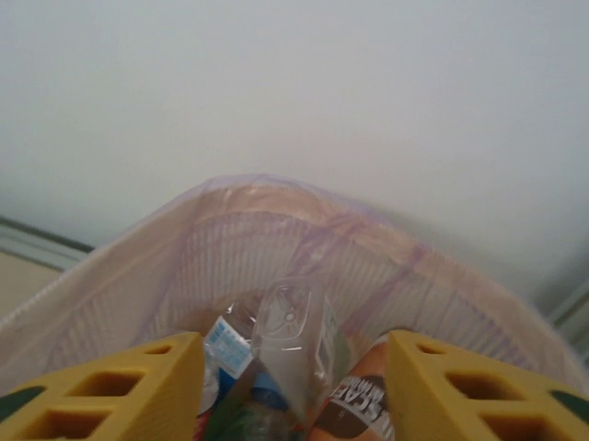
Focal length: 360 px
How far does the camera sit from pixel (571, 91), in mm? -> Approx. 323 millimetres.
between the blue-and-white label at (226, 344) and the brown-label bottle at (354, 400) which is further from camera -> The blue-and-white label.
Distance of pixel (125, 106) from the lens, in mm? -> Approx. 457 millimetres.
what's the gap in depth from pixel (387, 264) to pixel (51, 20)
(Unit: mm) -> Approx. 166 millimetres.
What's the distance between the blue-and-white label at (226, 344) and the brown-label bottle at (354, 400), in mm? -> Approx. 101 millimetres.
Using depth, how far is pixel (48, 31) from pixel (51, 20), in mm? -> Approx. 16 millimetres.
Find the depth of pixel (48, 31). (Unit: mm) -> Approx. 425 millimetres.
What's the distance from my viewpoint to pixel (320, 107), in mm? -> Approx. 391 millimetres.
